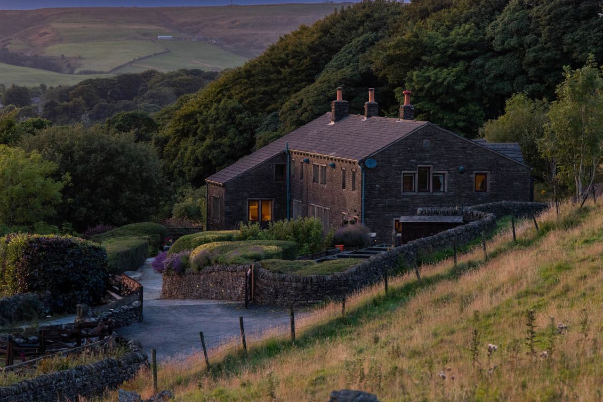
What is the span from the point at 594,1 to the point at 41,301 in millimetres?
57436

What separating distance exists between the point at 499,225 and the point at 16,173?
991 inches

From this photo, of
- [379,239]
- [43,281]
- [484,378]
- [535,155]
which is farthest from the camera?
[535,155]

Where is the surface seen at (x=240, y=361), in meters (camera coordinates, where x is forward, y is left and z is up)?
(21.63, 1.46, -3.78)

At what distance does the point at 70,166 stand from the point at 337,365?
43188 millimetres

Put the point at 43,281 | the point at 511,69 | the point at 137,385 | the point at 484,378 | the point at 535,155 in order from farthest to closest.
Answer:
the point at 511,69 → the point at 535,155 → the point at 43,281 → the point at 137,385 → the point at 484,378

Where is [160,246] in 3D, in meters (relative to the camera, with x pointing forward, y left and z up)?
(54.65, 8.51, -2.73)

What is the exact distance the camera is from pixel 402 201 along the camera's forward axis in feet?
155

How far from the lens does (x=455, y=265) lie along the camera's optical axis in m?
29.0

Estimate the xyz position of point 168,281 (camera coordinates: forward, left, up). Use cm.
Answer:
(3942, 580, -351)

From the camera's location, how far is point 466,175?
47689 mm

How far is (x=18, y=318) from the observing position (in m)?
30.0

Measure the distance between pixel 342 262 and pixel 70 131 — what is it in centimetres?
3085

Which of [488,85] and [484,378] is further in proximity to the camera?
[488,85]

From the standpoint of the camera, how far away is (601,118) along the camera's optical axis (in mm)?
34169

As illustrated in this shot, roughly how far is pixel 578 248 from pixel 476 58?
53723 mm

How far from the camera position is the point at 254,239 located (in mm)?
40927

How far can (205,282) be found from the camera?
36.5 metres

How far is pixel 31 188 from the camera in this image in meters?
47.5

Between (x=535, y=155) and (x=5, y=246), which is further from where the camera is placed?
(x=535, y=155)

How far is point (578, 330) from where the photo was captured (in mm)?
16056

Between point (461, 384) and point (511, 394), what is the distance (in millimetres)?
1229

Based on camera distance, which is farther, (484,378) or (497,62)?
(497,62)
